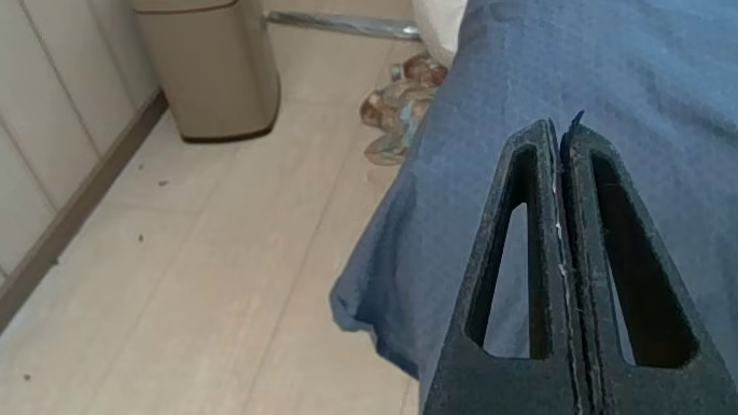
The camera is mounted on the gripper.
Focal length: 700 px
Prompt: Going by depth from the camera, is the spot at [302, 165] the nearer one relative to the spot at [421, 188]?
Response: No

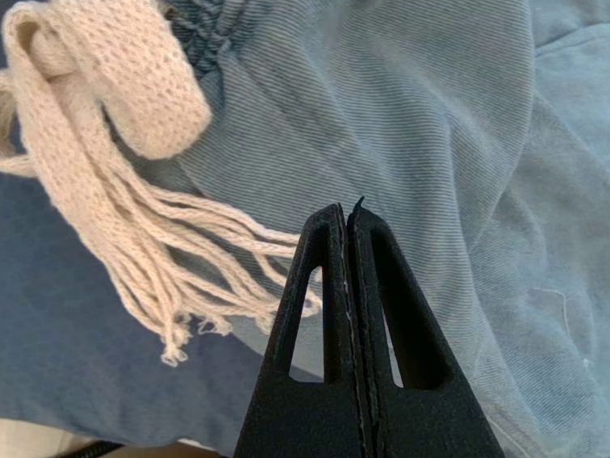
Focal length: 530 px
Prompt: Going by depth from the camera, is the spot at [508, 325] the nearer one relative to the spot at [370, 88]?
Response: No

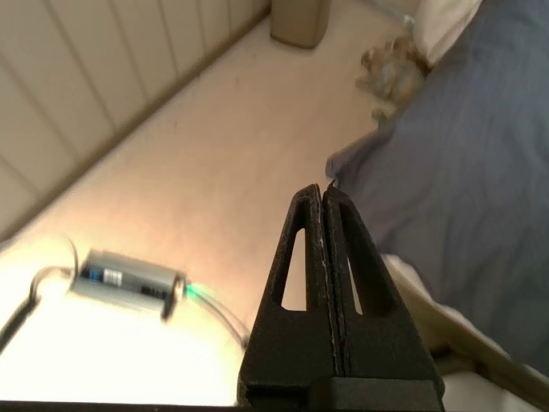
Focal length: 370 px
Prompt: Going by depth from the camera, is the spot at [528, 51] the nearer one relative to the spot at [190, 175]?
Response: Yes

